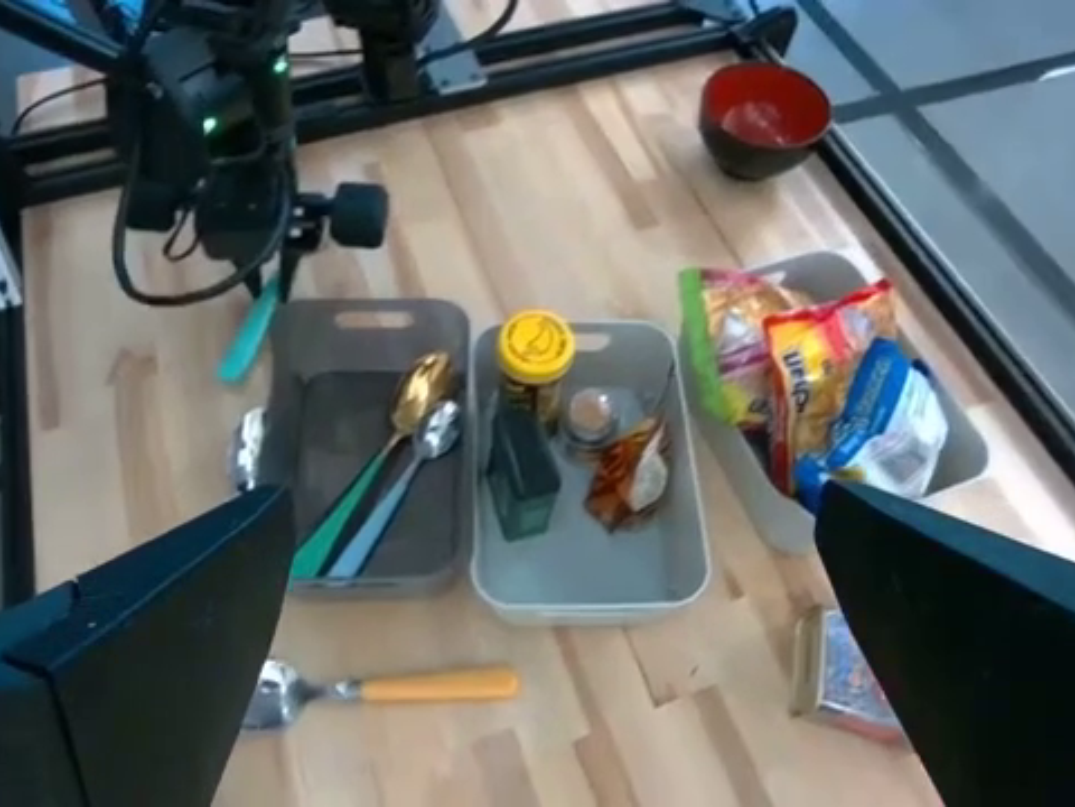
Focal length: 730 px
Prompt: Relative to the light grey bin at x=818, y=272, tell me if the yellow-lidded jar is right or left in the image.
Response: left

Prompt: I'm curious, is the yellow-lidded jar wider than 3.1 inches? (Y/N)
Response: N

